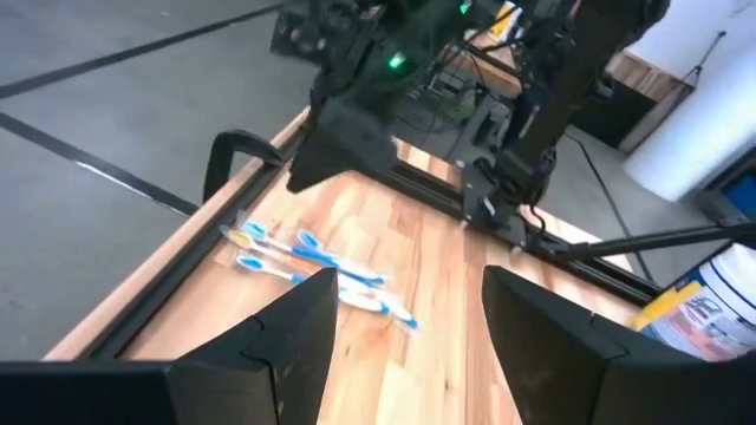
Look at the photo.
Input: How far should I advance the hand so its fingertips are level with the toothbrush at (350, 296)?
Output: The toothbrush at (350, 296) is 30.1 cm ahead.
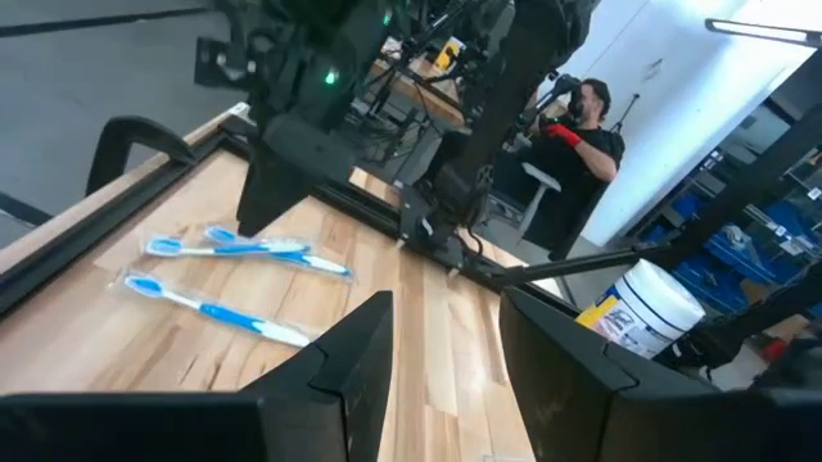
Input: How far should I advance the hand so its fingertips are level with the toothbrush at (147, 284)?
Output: The toothbrush at (147, 284) is 24.1 cm ahead.
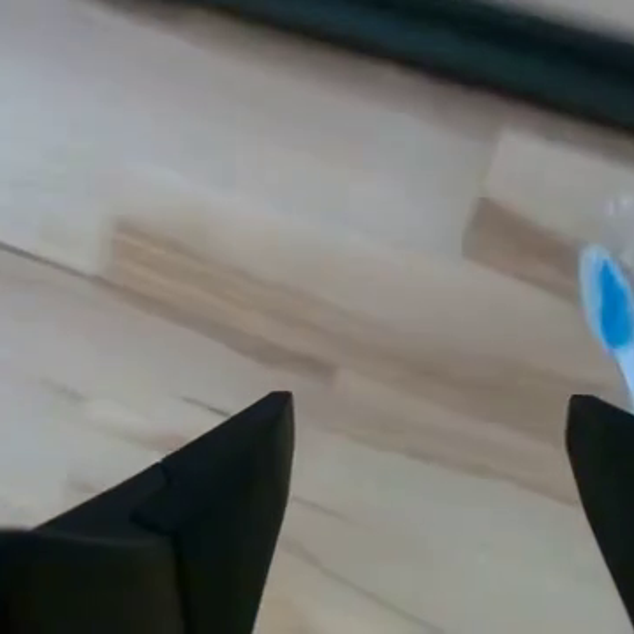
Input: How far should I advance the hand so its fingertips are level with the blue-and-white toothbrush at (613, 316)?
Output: The blue-and-white toothbrush at (613, 316) is 6.8 cm ahead.
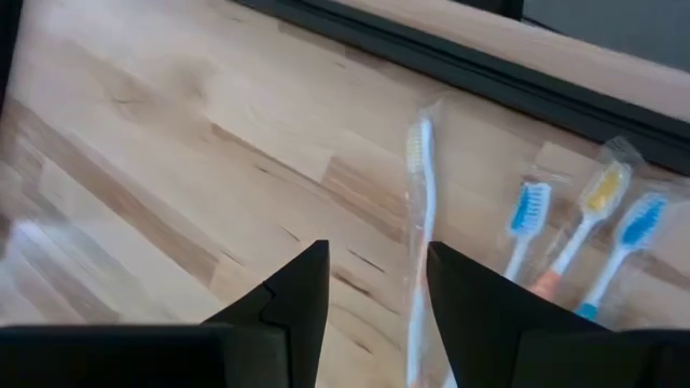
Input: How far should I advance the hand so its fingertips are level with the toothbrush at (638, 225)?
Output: The toothbrush at (638, 225) is 6.1 cm ahead.
